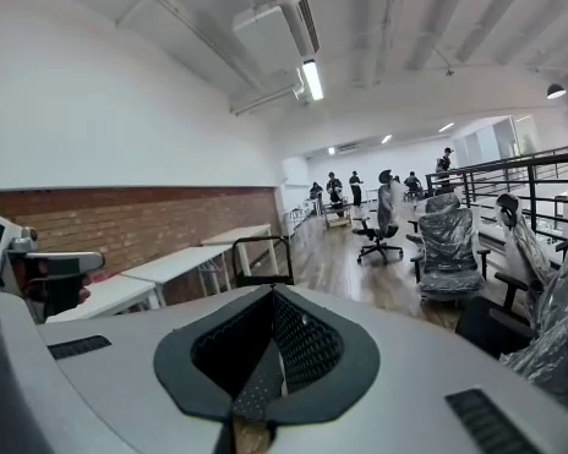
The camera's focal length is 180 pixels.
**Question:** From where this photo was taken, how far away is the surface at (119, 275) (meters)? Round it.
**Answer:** 1.05 meters.

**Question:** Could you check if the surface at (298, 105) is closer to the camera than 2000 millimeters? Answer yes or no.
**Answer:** No.

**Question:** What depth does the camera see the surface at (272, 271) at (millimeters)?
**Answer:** 2904 millimeters.

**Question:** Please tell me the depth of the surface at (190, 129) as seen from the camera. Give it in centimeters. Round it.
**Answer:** 182 centimeters.

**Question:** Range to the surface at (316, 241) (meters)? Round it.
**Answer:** 4.06 meters.

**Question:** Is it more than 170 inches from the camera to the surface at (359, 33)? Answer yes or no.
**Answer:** No.

